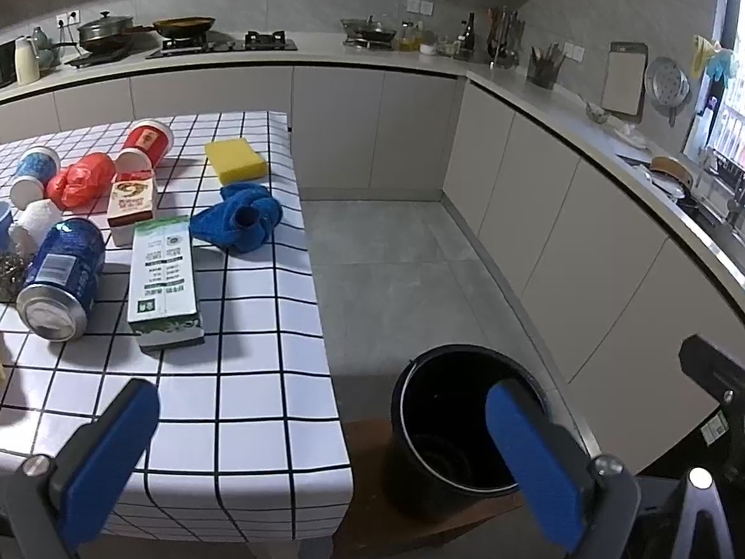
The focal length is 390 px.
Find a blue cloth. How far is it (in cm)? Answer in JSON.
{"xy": [240, 223], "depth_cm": 34.5}
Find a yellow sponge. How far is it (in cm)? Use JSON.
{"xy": [233, 160], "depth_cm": 47.6}
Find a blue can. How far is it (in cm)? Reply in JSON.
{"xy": [60, 289], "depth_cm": 23.7}
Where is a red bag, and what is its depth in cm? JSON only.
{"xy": [84, 180], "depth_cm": 39.5}
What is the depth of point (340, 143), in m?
1.848
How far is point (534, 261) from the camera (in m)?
1.333
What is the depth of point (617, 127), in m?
1.174
